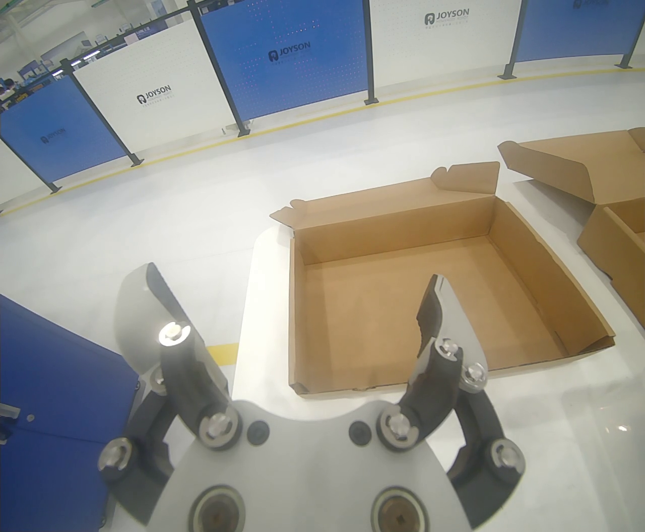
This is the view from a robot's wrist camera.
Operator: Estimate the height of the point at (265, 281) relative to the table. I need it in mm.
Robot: 0
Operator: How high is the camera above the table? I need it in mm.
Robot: 312
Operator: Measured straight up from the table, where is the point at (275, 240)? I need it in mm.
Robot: 0
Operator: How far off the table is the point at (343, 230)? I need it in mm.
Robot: 48
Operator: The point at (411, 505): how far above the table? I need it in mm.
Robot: 242
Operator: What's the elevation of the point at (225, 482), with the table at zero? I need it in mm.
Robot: 246
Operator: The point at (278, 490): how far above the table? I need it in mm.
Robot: 246
